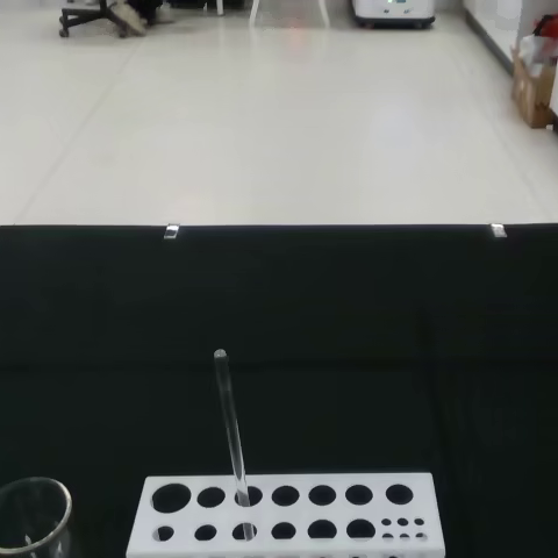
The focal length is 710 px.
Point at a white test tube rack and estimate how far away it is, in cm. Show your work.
Pixel: (284, 513)
Endpoints: (136, 514), (438, 514)
Apparent size = 438 − 136 = 302 px
Physical size ≈ 22.6 cm
Distance = focal length × physical size ÷ apparent size = 710 × 22.6 ÷ 302 = 53.1 cm
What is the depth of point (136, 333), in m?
0.855
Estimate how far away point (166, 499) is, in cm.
55.4
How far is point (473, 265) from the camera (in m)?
1.012
